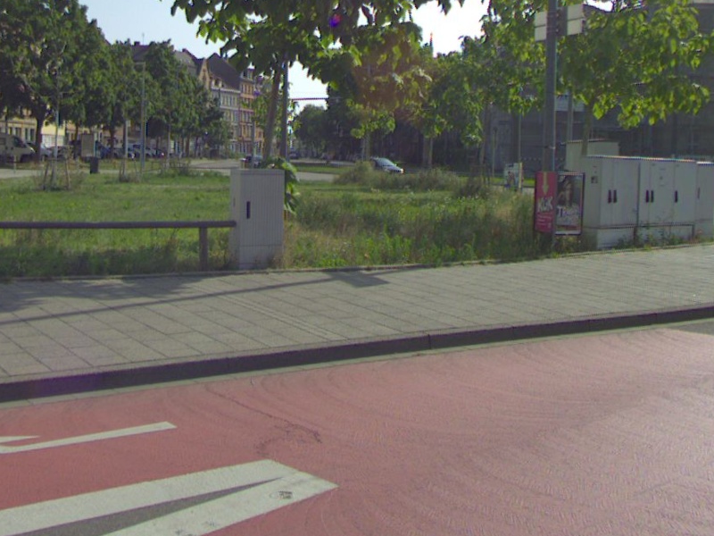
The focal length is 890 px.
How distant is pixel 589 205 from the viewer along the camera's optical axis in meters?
14.8

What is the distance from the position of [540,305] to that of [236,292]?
9.77ft

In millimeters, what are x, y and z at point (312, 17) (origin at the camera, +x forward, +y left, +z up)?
(12686, 609, 3469)

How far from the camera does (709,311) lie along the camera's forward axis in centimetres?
1025

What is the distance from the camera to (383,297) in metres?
9.04

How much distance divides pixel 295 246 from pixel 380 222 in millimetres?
3891

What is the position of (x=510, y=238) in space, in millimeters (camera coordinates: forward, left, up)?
(13029, -2050, 425)

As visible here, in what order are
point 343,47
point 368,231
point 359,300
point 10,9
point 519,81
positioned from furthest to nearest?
point 10,9
point 519,81
point 343,47
point 368,231
point 359,300

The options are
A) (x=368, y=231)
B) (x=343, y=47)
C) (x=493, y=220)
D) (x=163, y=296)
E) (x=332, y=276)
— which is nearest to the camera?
(x=163, y=296)

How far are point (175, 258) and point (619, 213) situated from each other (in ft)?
25.5

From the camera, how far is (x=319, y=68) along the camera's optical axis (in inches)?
489

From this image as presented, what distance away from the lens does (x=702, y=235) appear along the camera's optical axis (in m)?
16.8

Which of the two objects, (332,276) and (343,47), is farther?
(343,47)

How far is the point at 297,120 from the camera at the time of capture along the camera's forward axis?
51814 mm

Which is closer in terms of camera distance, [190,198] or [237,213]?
[237,213]

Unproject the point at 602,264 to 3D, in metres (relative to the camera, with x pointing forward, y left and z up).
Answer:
(12.41, -3.07, 0.08)

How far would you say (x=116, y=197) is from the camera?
22641 mm

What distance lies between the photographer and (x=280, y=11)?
466 inches

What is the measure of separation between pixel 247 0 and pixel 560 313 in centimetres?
603

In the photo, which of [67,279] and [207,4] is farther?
[207,4]

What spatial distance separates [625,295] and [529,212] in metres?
5.95

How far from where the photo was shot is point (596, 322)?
9.08 meters

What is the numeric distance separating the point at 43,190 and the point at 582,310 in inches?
734
